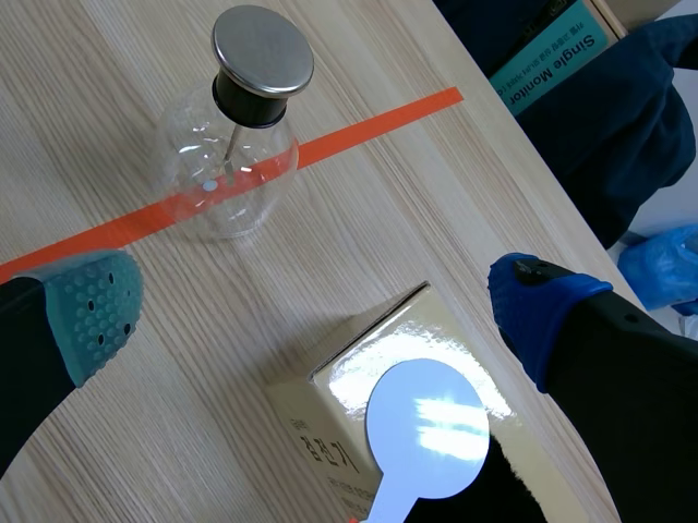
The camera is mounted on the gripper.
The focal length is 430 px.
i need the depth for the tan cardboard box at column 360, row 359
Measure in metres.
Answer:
0.231 m.
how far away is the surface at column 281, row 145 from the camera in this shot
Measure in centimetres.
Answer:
27.2 cm.
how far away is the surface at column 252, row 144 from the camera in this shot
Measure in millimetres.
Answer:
249 mm.
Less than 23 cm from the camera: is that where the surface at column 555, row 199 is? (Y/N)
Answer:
N.
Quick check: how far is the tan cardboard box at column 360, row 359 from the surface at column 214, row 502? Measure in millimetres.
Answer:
145 mm.
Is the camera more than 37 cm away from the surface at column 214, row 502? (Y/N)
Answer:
N.
